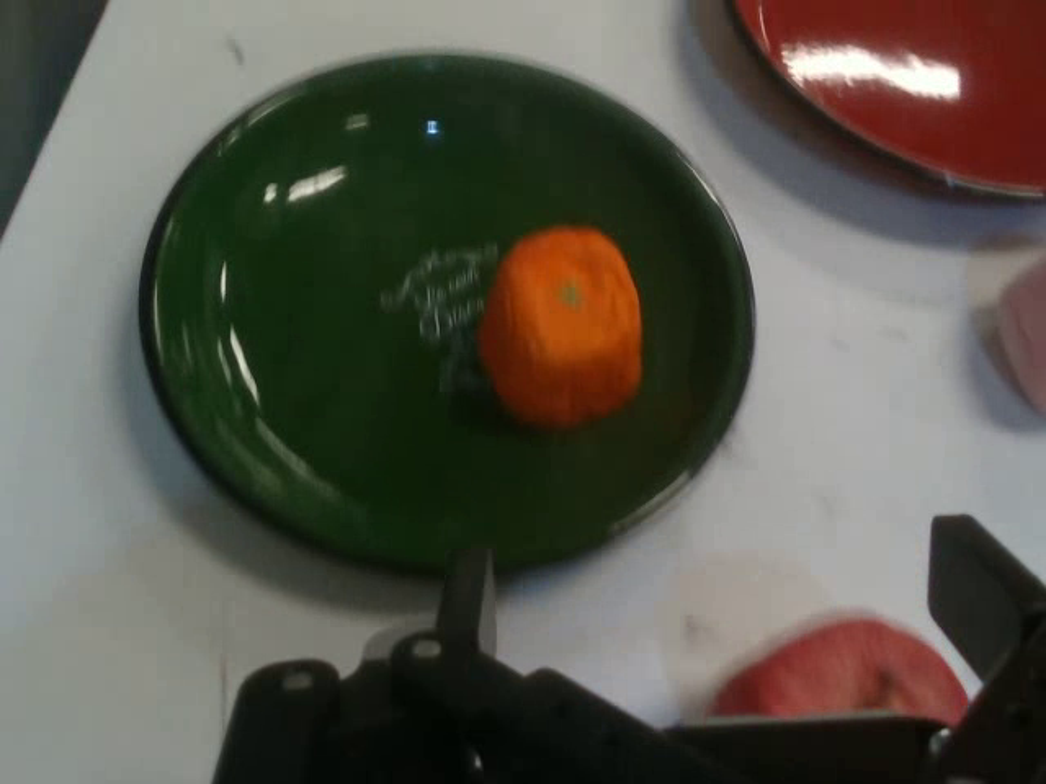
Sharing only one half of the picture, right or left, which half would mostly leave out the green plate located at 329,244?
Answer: right
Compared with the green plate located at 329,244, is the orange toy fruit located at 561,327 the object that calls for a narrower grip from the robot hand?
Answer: yes
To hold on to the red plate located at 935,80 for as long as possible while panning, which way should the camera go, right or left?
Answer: right
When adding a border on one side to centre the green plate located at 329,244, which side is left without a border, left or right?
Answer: right
